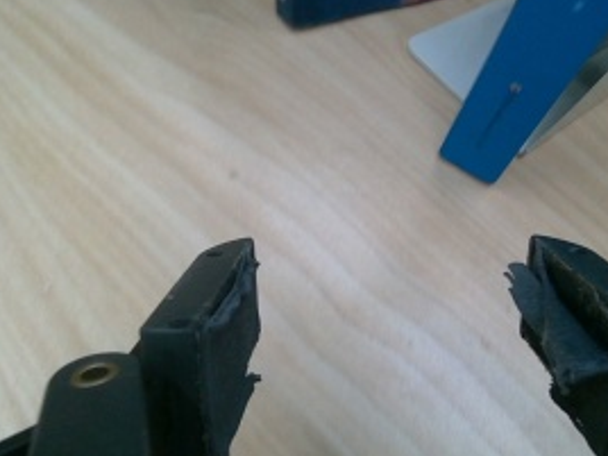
From the viewpoint of this photo, the point at (107, 241) is 17.3 cm away.
Judging by eye, the point at (311, 148) is 20.5 cm from the camera.
The point at (500, 264) and the blue book near (552, 55) are 7.9 cm apart.
The vector from the point at (182, 48) to the point at (302, 19) has a length of 5.8 cm.
The direct distance between the point at (311, 148) and the point at (336, 298) works out to 6.6 cm.
